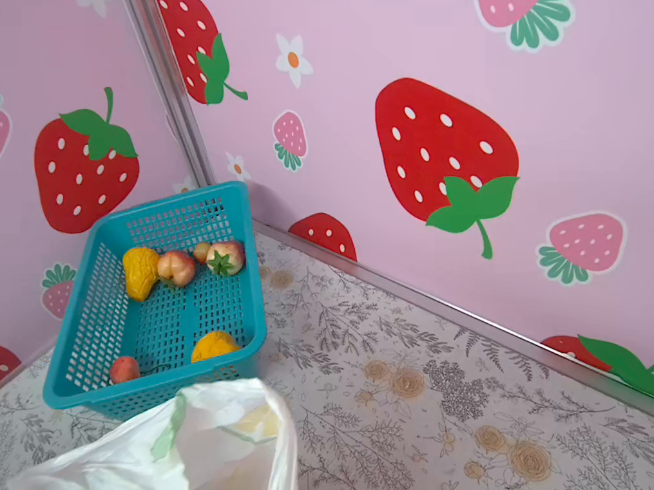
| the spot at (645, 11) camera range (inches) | 13.5 |
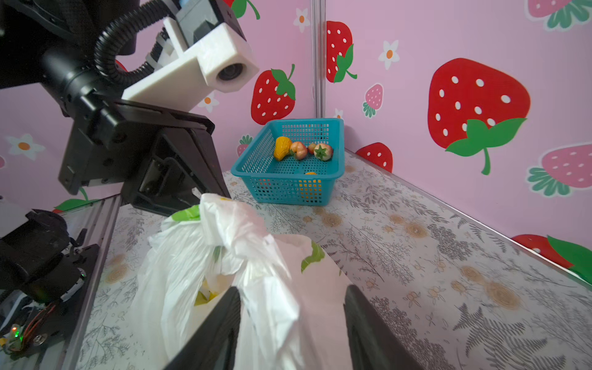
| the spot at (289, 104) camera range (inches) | 31.0 |
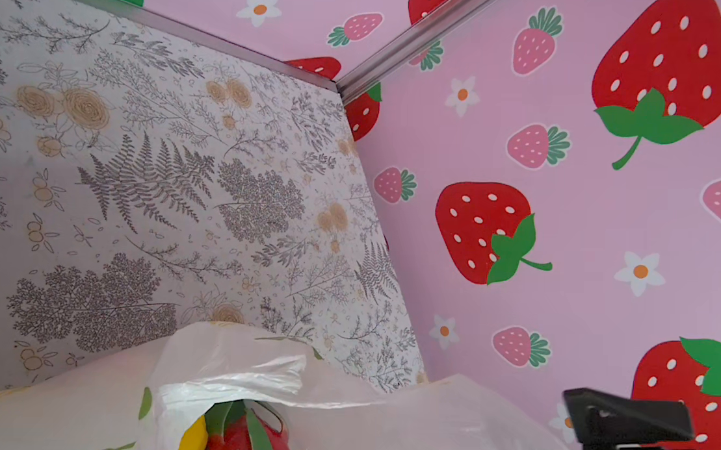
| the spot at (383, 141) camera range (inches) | 34.4 |
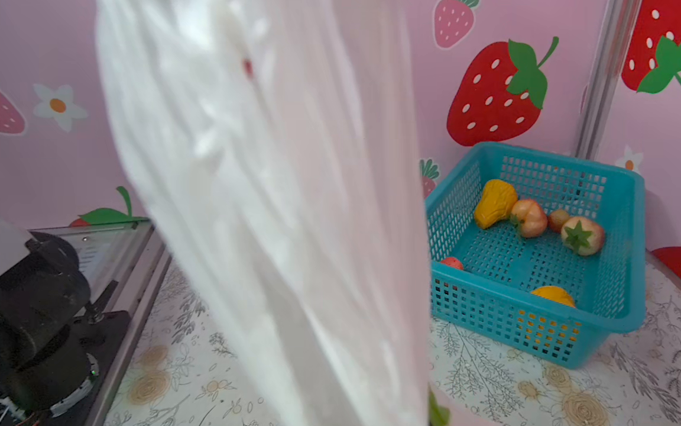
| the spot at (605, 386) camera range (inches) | 15.1 |
